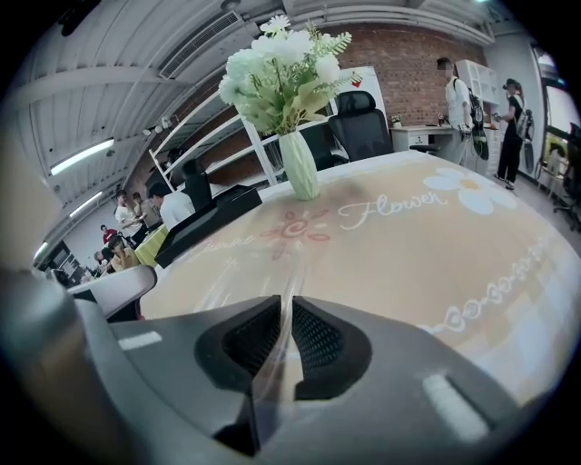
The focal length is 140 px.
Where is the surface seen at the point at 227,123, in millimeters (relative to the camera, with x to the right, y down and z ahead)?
(-763, -1339, 1386)

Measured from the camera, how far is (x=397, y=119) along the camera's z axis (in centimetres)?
137.4

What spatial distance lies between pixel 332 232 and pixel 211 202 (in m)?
0.462

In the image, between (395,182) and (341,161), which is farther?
(341,161)

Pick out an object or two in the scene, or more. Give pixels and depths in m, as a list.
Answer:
- pale green vase (299,165): 0.221 m

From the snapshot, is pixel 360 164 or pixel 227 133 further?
pixel 227 133

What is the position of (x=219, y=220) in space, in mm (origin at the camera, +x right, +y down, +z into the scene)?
(-162, -22, 303)

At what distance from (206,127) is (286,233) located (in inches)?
115.83

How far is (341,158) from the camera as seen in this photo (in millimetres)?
1051

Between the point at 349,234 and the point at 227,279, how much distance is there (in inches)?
6.46

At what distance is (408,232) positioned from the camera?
122 mm

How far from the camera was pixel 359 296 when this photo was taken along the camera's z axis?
97mm

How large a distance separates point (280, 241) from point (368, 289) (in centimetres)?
12.4

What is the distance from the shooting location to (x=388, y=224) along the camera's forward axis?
5.58 inches

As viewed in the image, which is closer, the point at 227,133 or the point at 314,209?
the point at 314,209

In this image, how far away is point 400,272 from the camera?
0.097 m

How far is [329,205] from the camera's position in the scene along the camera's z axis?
22.1cm

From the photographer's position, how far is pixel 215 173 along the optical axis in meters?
2.449
